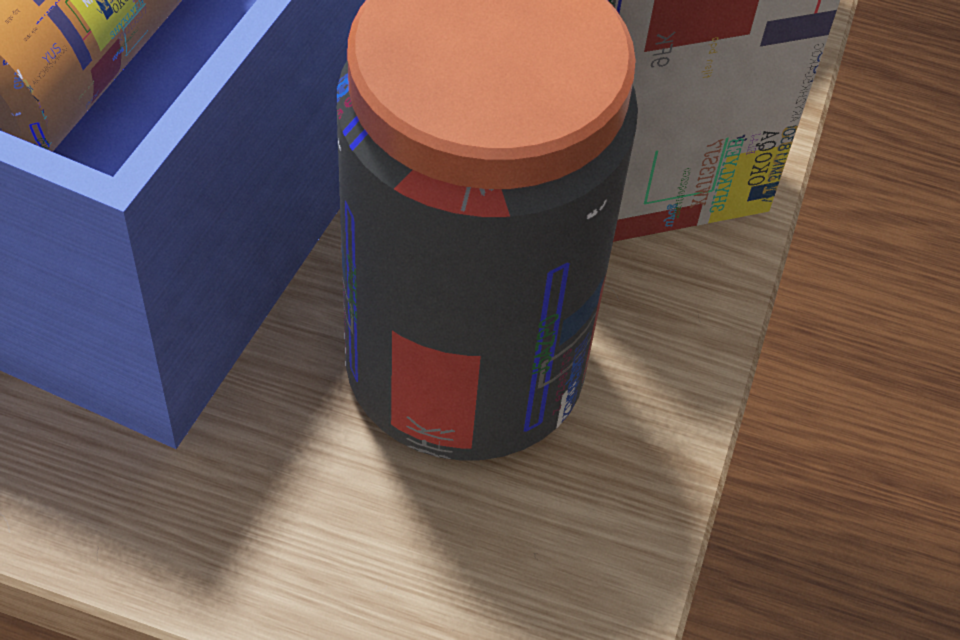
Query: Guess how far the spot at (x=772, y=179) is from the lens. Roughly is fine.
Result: About 531 millimetres.
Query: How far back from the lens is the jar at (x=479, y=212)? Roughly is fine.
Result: About 373 millimetres.
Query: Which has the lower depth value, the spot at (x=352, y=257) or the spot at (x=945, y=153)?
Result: The spot at (x=352, y=257).
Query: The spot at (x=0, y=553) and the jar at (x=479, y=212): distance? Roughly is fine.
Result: About 193 millimetres.
